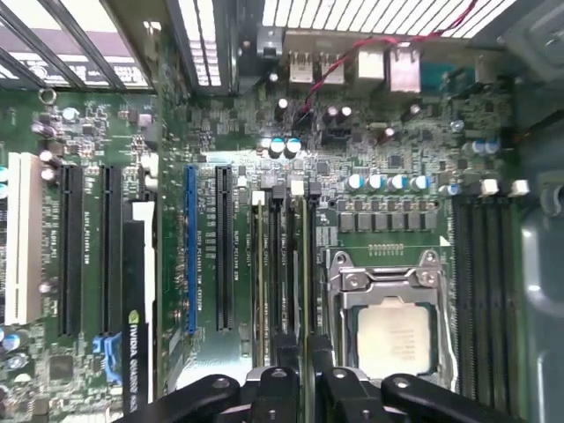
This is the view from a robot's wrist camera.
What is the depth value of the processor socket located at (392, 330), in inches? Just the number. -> 8
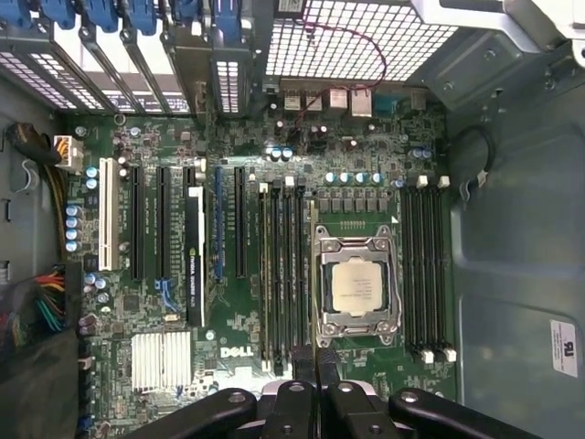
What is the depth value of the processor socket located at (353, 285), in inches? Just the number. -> 12
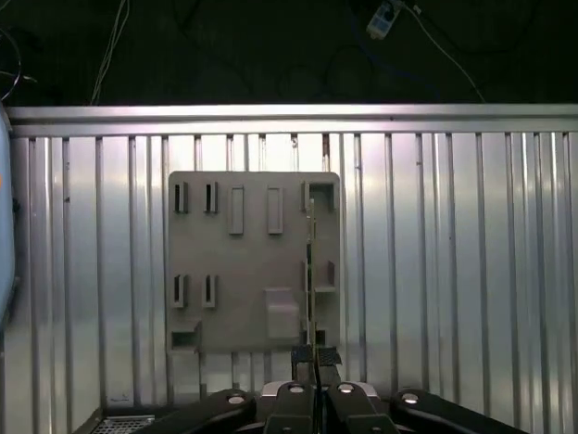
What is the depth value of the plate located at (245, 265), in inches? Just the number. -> 17
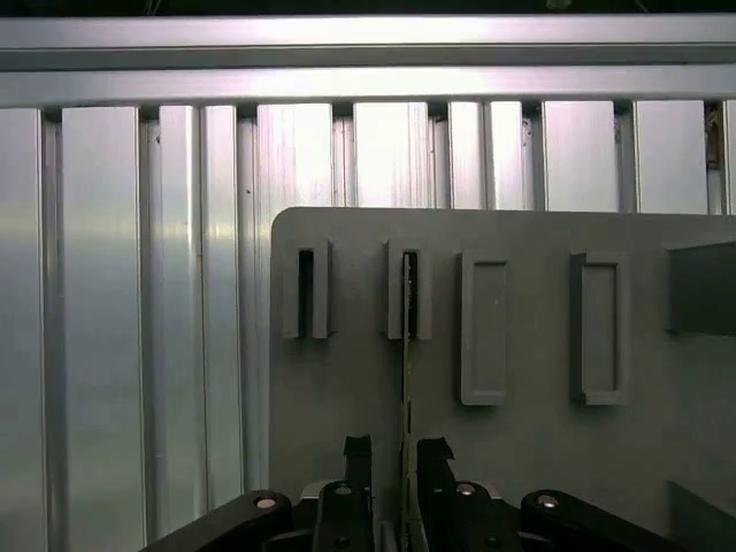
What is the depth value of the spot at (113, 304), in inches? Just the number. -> 7
